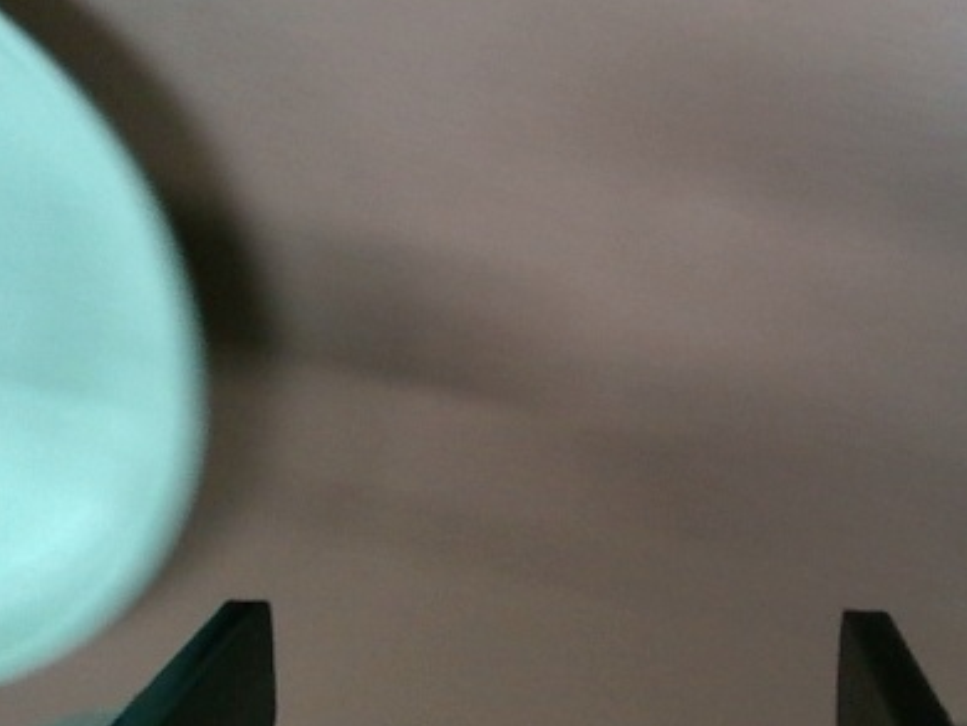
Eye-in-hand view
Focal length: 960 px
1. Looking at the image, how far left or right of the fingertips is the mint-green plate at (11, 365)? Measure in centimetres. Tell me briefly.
Looks like 14.1 cm to the left.
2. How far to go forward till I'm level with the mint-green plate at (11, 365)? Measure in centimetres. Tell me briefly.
Roughly 7.6 cm.
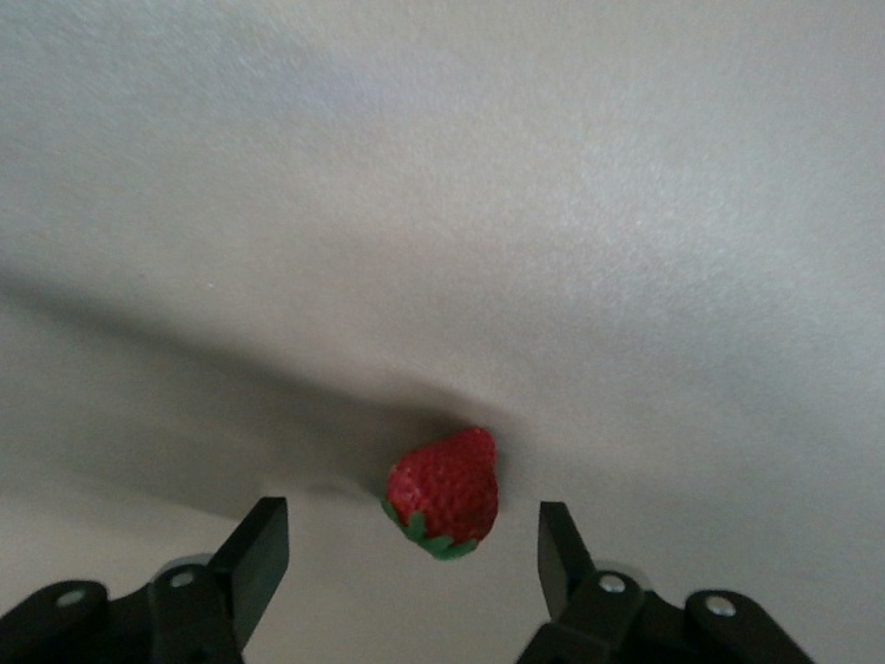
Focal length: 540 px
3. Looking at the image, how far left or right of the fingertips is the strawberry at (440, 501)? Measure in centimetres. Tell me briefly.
Looks like 0.9 cm to the right.
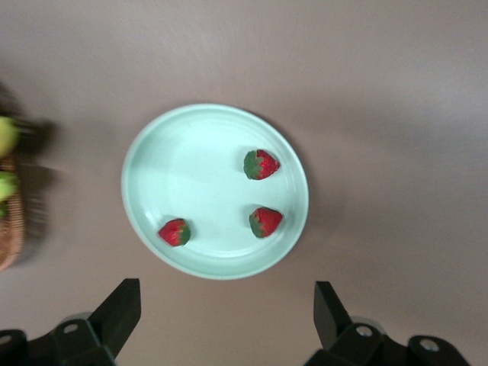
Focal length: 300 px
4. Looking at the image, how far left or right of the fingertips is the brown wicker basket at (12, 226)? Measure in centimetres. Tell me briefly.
Looks like 26.8 cm to the left.
